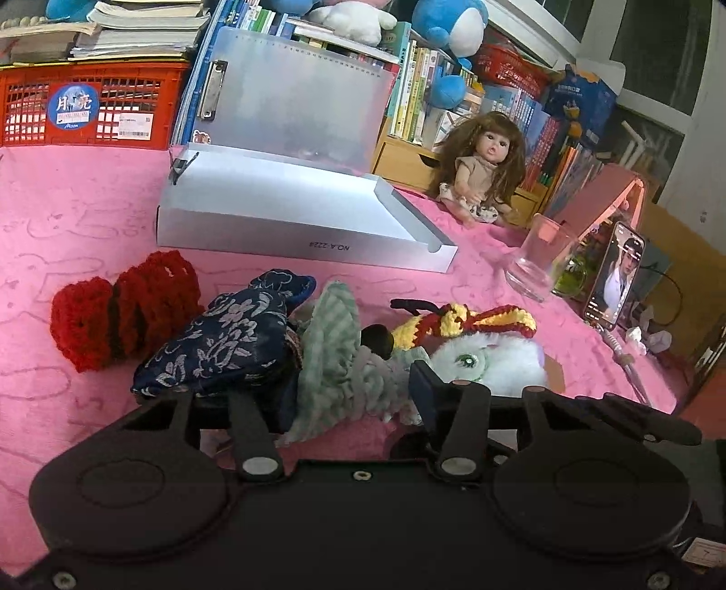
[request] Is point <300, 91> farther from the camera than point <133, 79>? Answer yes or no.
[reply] Yes
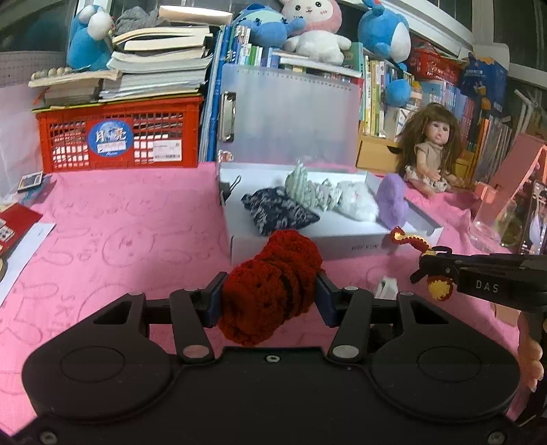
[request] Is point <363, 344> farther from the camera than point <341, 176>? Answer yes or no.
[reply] No
